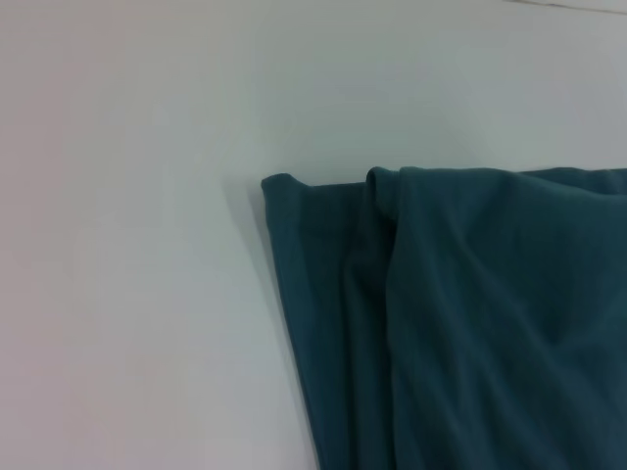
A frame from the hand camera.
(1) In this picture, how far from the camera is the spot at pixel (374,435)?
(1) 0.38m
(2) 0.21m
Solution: 2
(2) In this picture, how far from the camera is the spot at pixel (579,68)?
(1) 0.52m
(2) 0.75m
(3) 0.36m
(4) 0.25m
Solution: 3
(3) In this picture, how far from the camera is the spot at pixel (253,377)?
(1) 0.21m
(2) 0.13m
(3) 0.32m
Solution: 1
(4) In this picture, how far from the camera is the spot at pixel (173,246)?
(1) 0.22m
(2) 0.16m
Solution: 1
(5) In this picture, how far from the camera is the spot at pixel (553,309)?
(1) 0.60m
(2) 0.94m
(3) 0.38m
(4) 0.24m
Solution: 4
